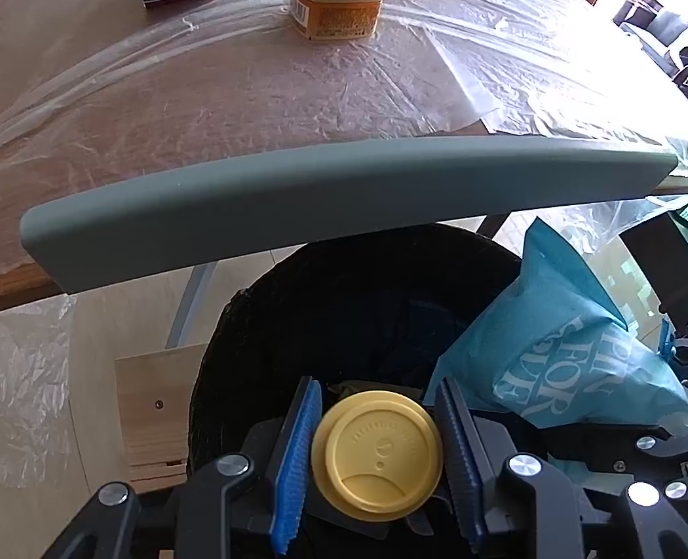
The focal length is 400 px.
Operator: How far away does the point at (460, 0) sit from the point where this was shot?
Robot: 24.1 cm
Operator: Give the depth of the point at (64, 409) relative to the camera.
Robot: 37.7 cm
Operator: Under 70 cm from the camera, the point at (181, 432)? Write 1 for yes and 0 for no.
Robot: 1
Operator: Estimate the camera's range to the point at (584, 415).
Robot: 12.4 cm
Operator: From where this photo was taken, how far away is the point at (633, 364)?
Robot: 12.1 cm
Operator: What depth would a depth sensor at the camera report for the point at (194, 395)?
Robot: 16.6 cm
Operator: what depth is the point at (202, 80) at
Robot: 15.4 cm
